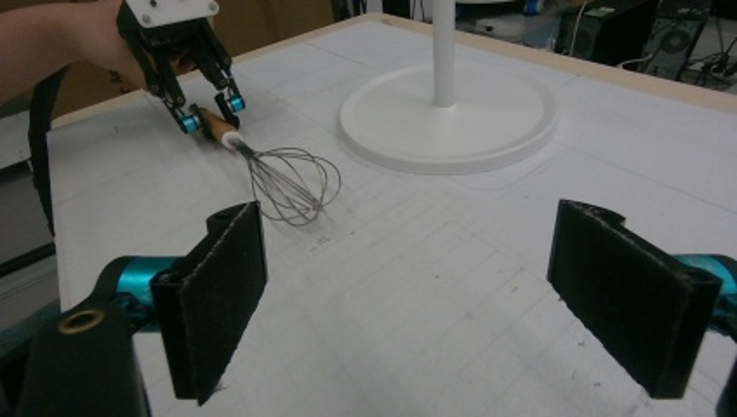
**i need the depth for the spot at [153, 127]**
43.7 cm

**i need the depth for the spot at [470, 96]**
38.0 cm

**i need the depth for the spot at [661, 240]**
23.0 cm

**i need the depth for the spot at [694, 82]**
163.3 cm

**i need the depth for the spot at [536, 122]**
32.7 cm

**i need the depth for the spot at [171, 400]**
18.9 cm

